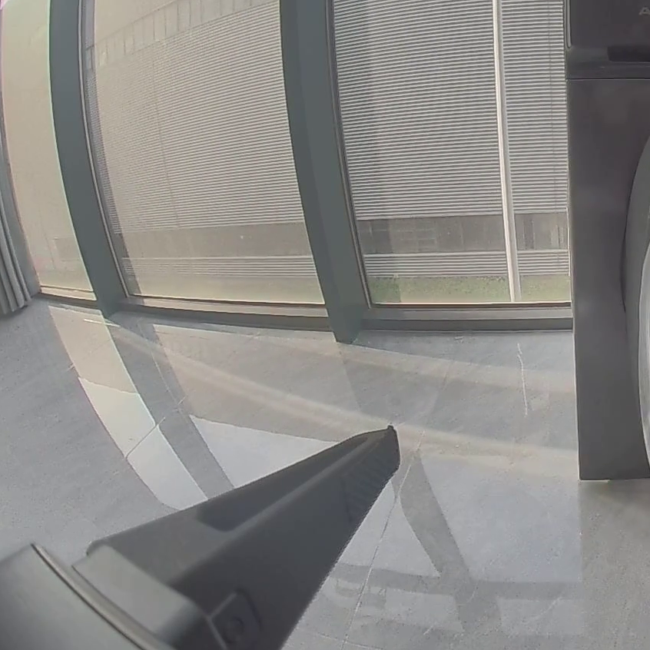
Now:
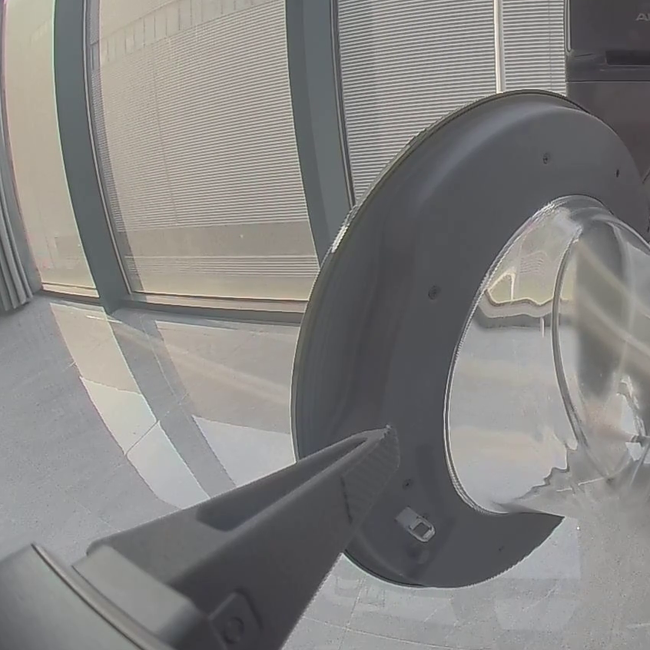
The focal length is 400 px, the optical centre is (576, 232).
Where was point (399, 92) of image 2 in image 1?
[397, 93]
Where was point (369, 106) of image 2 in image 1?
[366, 106]
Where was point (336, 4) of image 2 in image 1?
[332, 4]
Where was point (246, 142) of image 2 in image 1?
[242, 144]
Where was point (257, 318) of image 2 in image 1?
[254, 322]
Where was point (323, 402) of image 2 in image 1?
moved
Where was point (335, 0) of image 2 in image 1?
[331, 0]
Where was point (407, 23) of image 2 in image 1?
[404, 23]
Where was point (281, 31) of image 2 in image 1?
[277, 31]
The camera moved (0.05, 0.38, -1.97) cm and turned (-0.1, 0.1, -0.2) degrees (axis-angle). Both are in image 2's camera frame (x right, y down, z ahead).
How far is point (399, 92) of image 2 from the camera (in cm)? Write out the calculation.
In image 1: (397, 93)
Lens distortion: too large to triangulate
Depth ≈ 110.9 cm
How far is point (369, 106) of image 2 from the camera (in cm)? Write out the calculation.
In image 1: (366, 106)
Lens distortion: too large to triangulate
Depth ≈ 111.7 cm
